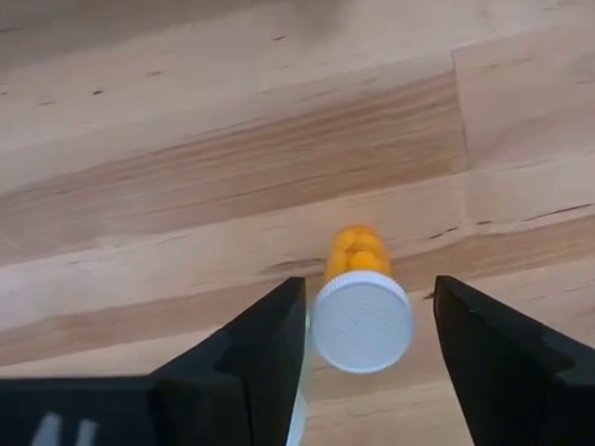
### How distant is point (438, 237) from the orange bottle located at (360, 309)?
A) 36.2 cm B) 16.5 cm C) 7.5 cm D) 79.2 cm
C

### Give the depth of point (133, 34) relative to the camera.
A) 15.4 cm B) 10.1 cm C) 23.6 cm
A

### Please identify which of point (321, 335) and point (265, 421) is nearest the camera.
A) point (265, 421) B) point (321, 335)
A

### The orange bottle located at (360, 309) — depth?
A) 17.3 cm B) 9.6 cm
B

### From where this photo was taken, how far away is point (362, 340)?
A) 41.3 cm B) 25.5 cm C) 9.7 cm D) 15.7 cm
C

